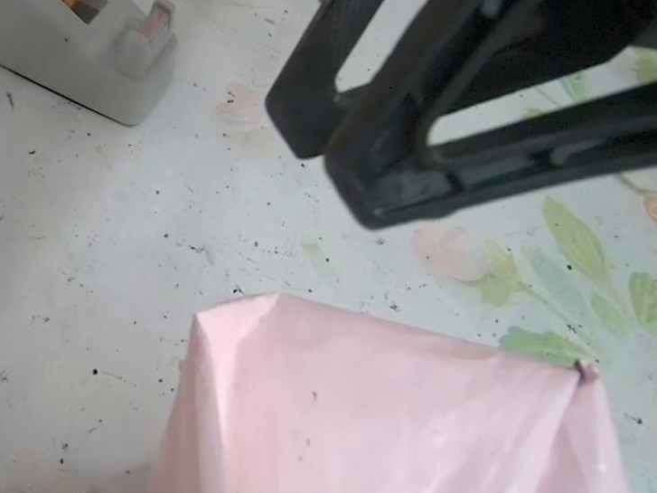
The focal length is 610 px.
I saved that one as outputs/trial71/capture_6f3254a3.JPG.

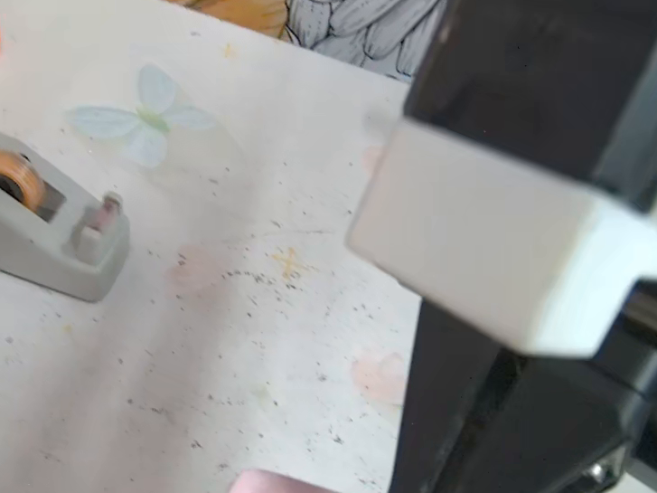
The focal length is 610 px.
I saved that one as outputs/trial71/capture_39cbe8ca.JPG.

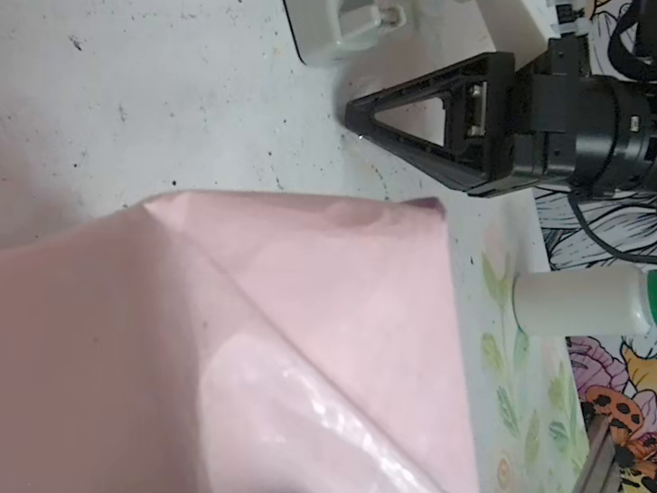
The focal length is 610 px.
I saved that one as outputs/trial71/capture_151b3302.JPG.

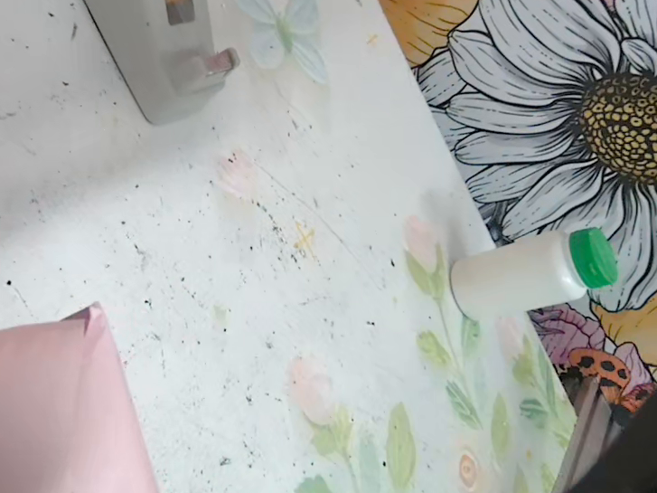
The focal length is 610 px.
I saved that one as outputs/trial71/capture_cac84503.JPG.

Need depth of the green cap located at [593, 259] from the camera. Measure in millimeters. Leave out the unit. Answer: 482
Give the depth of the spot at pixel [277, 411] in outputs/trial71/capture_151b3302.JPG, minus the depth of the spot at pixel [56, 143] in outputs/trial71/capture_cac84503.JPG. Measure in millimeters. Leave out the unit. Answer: -189
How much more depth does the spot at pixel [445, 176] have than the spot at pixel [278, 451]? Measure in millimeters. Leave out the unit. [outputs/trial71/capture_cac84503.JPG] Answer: 245
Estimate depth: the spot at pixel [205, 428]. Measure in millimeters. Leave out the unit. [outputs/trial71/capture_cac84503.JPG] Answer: 307
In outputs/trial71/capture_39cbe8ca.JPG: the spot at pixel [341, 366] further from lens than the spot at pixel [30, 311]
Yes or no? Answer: Yes
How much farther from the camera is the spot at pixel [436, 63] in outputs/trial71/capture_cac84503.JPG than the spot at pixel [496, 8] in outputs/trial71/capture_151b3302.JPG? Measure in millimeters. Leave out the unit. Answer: 290
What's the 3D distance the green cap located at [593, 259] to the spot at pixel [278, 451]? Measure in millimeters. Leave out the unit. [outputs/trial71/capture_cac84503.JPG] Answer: 270
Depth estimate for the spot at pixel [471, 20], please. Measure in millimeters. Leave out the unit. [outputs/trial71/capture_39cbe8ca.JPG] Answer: 86
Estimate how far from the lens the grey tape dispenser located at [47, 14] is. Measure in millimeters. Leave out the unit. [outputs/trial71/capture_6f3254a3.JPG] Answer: 261
